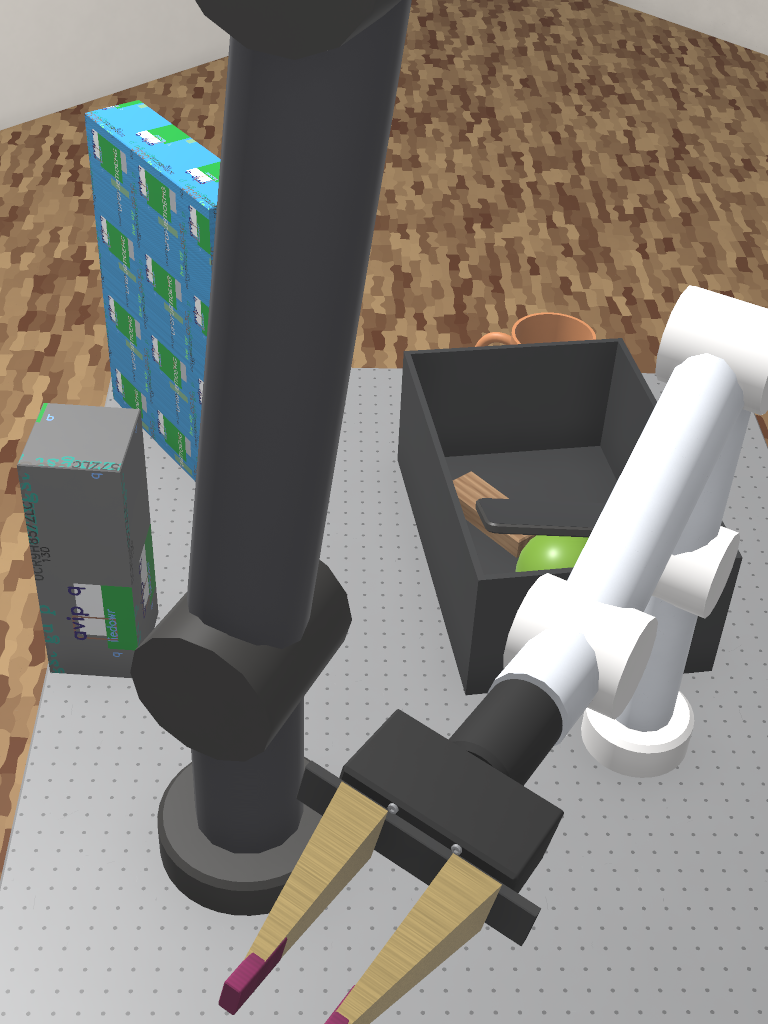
The box at pixel <90, 536> is how far from the camera (m)? A rough figure will do. -> 0.98m.
Tell me the distance from the camera to the phone at pixel <538, 517>. (Unit: m) A rough figure will do. -> 1.10m.
Say whether the spot at <136, 367> sits closer to the lens than the spot at <219, 387> does. (yes/no) -> No.
Can you tell how far the spot at <173, 295> is from the camera (m)? A rough figure will do. -> 1.16m.
Give the depth of the spot at <625, 720> relative to the camera. (Unit: m) A rough figure will do. -> 1.01m.
How far into the scene is the spot at <671, 405>, counting from the camera (m)? A rough figure will do. -> 0.81m.
Tell which is farther away: the spot at <583, 459> or the spot at <109, 574>. -> The spot at <583, 459>.
What's the distance between the spot at <219, 387> and the phone at pixel <538, 517> (m)? A rough figure will do. -> 0.47m.
